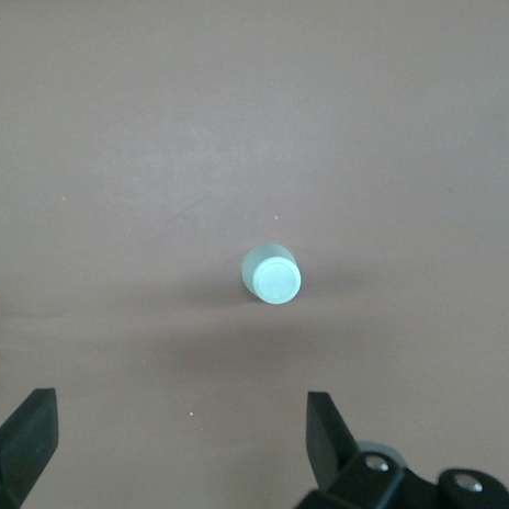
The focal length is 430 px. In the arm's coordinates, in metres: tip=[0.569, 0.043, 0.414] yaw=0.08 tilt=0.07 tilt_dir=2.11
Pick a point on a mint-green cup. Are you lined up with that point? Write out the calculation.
Mint-green cup: pixel (271, 273)
Spot straight below the gripper: (213, 275)
Offset right in the picture ≈ 0.069 m
Offset up in the picture ≈ 0.012 m
Picture right, in the arm's axes = (cos(yaw), sin(yaw)) = (cos(0.08), sin(0.08)) = (0.997, 0.080)
Picture up, in the arm's axes = (-sin(yaw), cos(yaw)) = (-0.080, 0.997)
Move = offset right · picture right + offset up · picture up = 0.069 · (0.997, 0.080) + 0.012 · (-0.080, 0.997) = (0.068, 0.017) m
Target = tip + move = (0.569, 0.043) + (0.068, 0.017) = (0.637, 0.060) m
Distance to move = √(0.068² + 0.017²) = 0.070 m
Lined up (within 0.02 m)? 0.070 ≥ 0.02, so no
